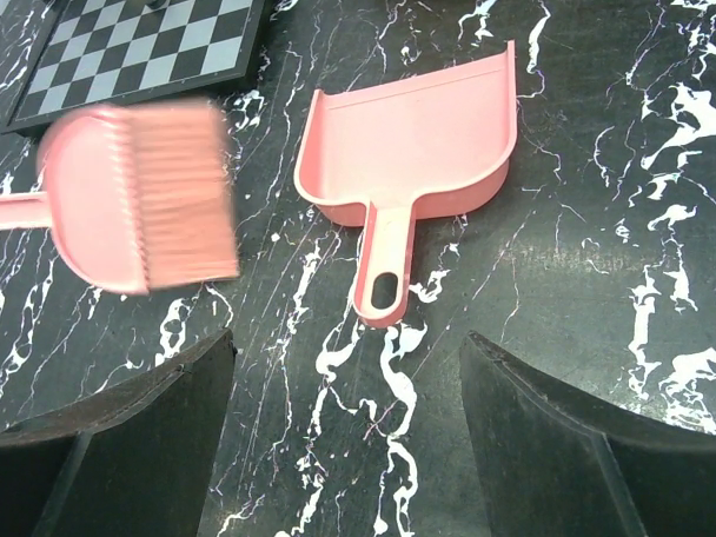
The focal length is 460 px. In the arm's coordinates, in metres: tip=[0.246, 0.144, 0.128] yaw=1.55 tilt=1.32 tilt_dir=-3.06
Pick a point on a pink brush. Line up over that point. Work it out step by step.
Pink brush: at (134, 200)
Where the gripper would land: (426, 405)
Error right in the picture ≈ -0.168 m
Error up in the picture ≈ 0.129 m
Picture right, in the arm's axes = (cos(yaw), sin(yaw)) = (cos(1.55), sin(1.55)) = (0.021, 1.000)
Picture up, in the arm's axes = (-sin(yaw), cos(yaw)) = (-1.000, 0.021)
Move = error right · picture right + error up · picture up = -0.168 · (0.021, 1.000) + 0.129 · (-1.000, 0.021) = (-0.133, -0.165) m
Target = tip + move = (0.246, 0.144) + (-0.133, -0.165) = (0.113, -0.021) m
Distance to move = √((-0.133)² + (-0.165)²) = 0.212 m
Already lined up (within 0.02 m)? 0.212 ≥ 0.02, so no
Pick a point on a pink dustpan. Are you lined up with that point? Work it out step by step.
Pink dustpan: at (399, 153)
Where the gripper would land: (426, 405)
Error right in the picture ≈ -0.006 m
Error up in the picture ≈ 0.166 m
Picture right, in the arm's axes = (cos(yaw), sin(yaw)) = (cos(1.55), sin(1.55)) = (0.021, 1.000)
Picture up, in the arm's axes = (-sin(yaw), cos(yaw)) = (-1.000, 0.021)
Move = error right · picture right + error up · picture up = -0.006 · (0.021, 1.000) + 0.166 · (-1.000, 0.021) = (-0.166, -0.003) m
Target = tip + move = (0.246, 0.144) + (-0.166, -0.003) = (0.080, 0.141) m
Distance to move = √((-0.166)² + (-0.003)²) = 0.166 m
Lined up (within 0.02 m)? 0.166 ≥ 0.02, so no
